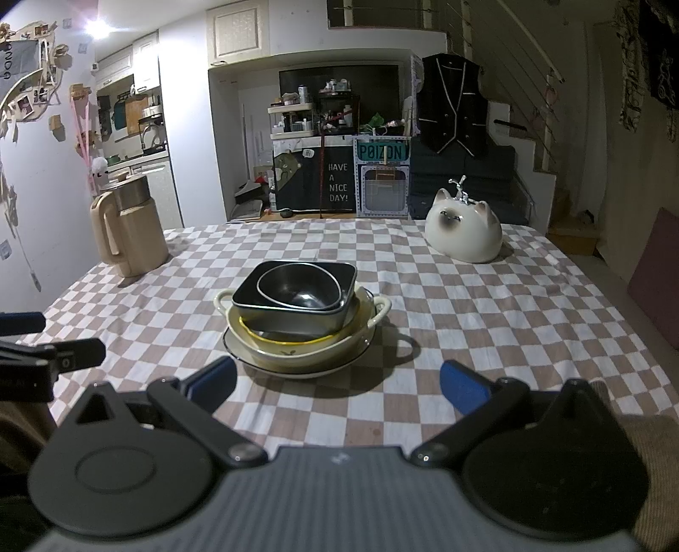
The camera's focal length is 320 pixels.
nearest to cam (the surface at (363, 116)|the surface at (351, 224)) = surface at (351, 224)
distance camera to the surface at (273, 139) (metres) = 2.12
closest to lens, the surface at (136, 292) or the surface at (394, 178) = surface at (136, 292)
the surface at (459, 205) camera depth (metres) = 0.58
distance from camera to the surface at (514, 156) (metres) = 1.86
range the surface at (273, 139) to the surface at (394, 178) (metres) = 0.93
